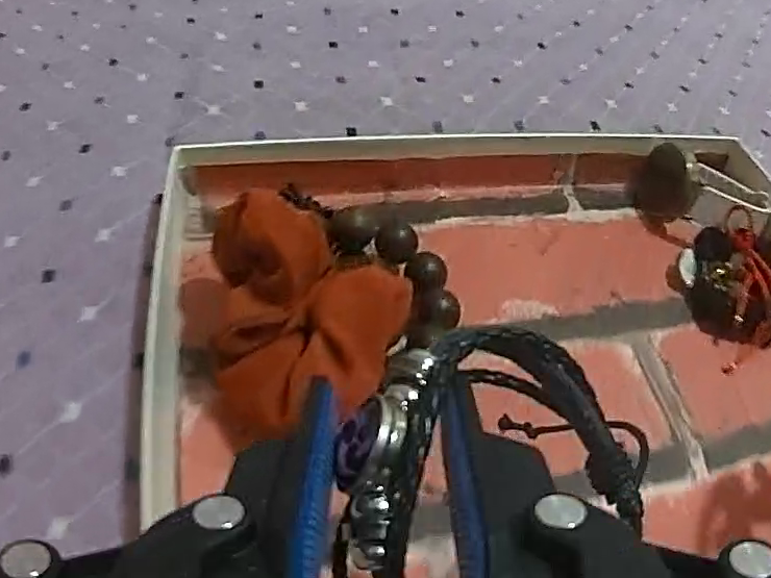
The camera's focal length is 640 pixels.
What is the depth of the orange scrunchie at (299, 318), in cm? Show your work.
Actual span ≈ 6.5 cm
Edges: (223, 315), (407, 315)
Apparent span = 407 - 223 = 184 px
Depth = focal length * actual span / apparent span = 640 * 6.5 / 184 = 22.6 cm
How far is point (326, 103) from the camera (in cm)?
39.4
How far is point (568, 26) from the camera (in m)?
0.51
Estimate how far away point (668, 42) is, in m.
0.52
